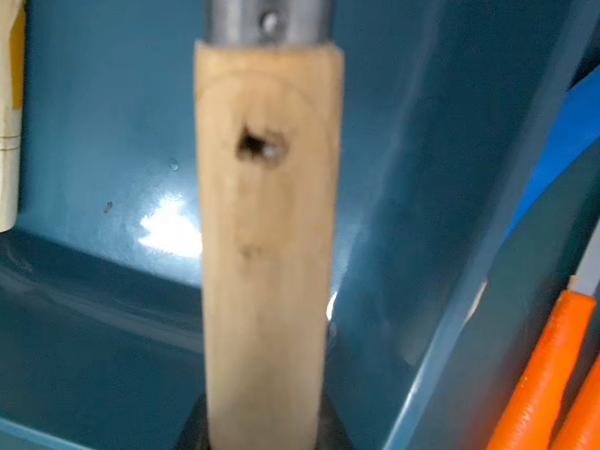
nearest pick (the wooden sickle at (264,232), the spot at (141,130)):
wooden sickle at (264,232)
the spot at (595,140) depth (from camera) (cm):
17.8
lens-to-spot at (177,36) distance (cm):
16.0
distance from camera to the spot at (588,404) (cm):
20.4
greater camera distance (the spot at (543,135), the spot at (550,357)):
spot at (550,357)
